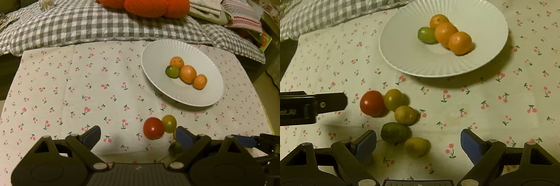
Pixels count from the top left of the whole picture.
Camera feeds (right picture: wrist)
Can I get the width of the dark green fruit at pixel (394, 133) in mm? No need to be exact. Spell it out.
thirty-three millimetres

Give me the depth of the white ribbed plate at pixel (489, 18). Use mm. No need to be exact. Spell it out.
two hundred sixty-four millimetres

